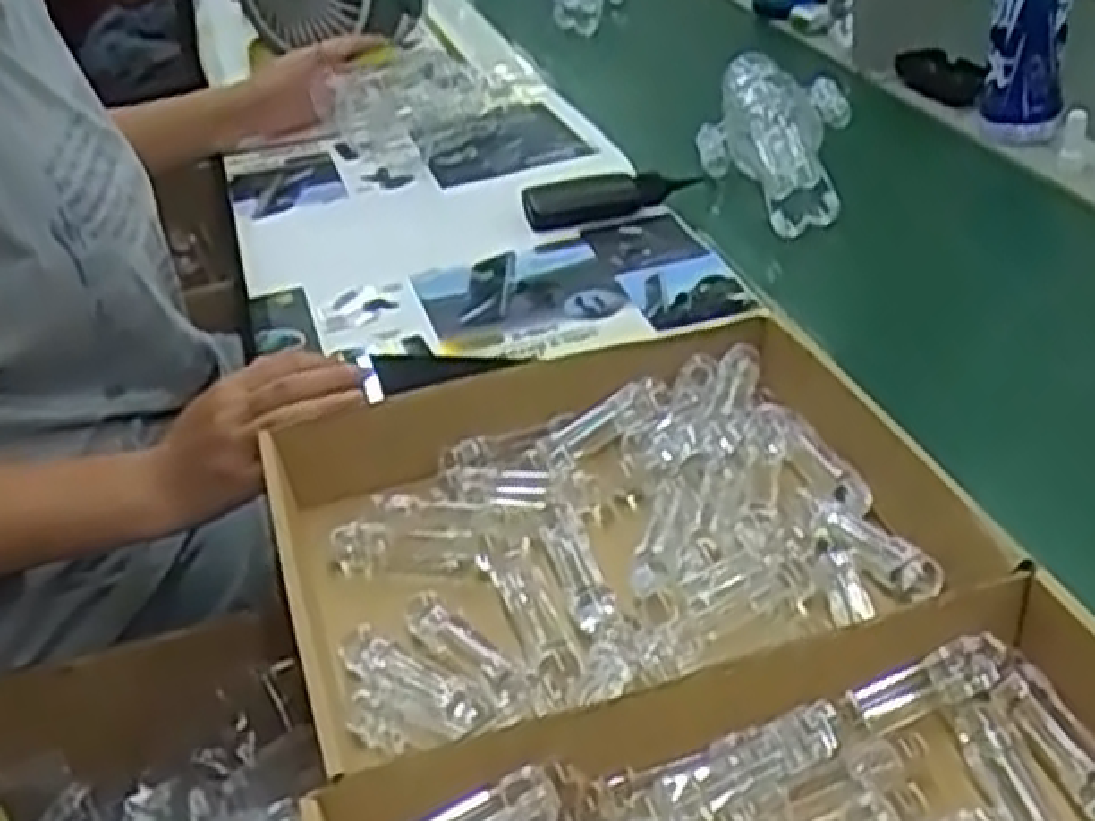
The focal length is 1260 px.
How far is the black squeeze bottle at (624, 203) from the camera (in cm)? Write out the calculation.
Edges: (523, 209), (706, 178)
Real span ≈ 15.0 cm
Span in the image = √((706 − 523)² + (209 − 178)²) = 186 px
Depth = focal length × real span / span in the image = 1260 × 15.0 / 186 = 101.6 cm
